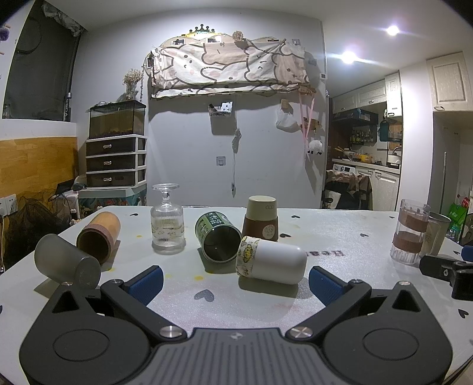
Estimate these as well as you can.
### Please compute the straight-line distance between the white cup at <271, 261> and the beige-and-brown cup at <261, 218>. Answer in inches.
4.8

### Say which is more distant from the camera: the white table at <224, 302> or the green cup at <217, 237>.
green cup

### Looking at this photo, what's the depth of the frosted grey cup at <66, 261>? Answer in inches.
9.5

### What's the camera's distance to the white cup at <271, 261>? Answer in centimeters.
30.7

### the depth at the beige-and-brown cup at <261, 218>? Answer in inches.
16.3

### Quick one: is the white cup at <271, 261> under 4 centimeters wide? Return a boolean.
false

